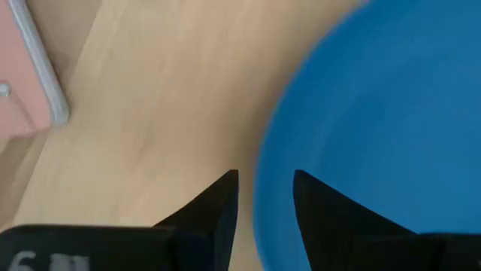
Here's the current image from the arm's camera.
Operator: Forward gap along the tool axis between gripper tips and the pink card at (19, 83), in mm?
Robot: 18 millimeters
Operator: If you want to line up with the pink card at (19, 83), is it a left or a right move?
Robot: left
